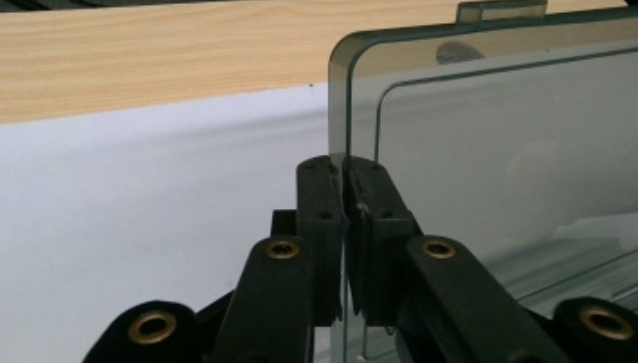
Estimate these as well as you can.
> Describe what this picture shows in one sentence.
A black two-fingered gripper holds the edge of a clear plastic piece with a rounded corner, above a white surface with light wood behind it.
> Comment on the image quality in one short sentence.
The picture is slightly soft and grainy, but the main objects are easy to make out.
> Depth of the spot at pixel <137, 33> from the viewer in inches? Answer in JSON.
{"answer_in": 10.5}
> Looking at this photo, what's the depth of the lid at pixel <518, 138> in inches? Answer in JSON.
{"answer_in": 6.1}
